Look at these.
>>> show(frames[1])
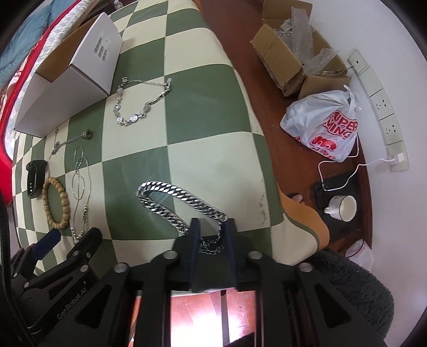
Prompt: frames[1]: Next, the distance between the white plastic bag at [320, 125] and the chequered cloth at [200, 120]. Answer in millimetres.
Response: 472 mm

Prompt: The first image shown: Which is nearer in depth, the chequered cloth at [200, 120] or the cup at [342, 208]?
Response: the chequered cloth

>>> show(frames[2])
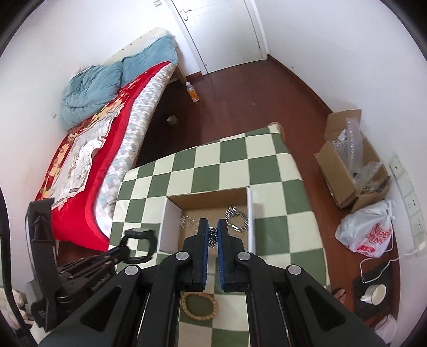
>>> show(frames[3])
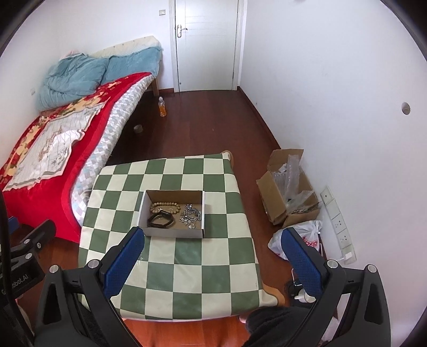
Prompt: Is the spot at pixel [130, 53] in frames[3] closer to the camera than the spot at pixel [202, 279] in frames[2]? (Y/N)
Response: N

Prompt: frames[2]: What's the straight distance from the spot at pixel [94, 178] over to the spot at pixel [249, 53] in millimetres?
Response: 2266 mm

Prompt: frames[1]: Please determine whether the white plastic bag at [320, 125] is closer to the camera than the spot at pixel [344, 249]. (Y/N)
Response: Y

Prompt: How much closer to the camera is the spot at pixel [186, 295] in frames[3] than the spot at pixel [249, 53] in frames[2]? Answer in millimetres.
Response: 1313 mm

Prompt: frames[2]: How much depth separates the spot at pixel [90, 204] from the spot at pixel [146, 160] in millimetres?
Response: 827 mm

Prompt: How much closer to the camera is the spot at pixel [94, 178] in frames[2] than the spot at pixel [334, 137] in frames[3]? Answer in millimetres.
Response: 93 mm

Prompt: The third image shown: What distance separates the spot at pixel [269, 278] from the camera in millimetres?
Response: 756 mm

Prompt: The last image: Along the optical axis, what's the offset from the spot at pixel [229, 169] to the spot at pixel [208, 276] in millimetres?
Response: -238 mm

